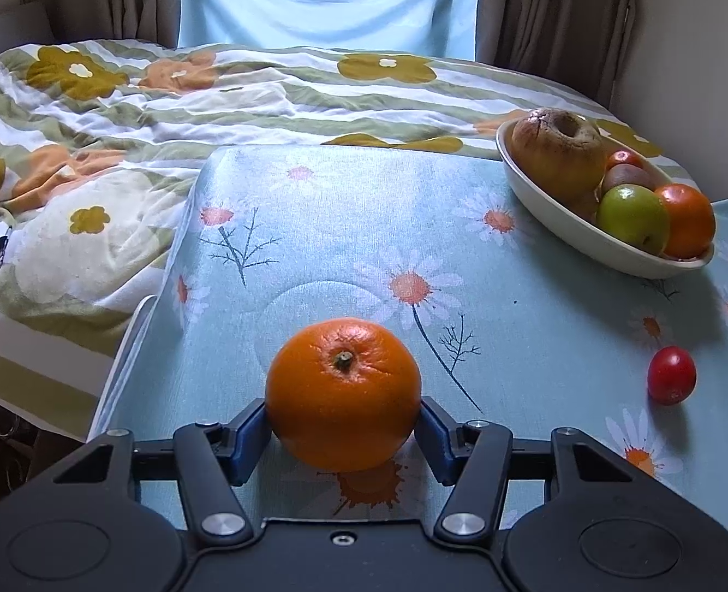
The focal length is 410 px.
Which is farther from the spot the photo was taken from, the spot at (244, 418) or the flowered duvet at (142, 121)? flowered duvet at (142, 121)
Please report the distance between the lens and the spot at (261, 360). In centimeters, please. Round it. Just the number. 18
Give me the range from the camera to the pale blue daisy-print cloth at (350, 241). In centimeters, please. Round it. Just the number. 24
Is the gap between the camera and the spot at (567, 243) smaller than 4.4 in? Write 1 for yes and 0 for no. 0
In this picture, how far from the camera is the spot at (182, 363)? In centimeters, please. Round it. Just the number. 17
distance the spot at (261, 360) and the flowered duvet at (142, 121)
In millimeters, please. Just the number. 859
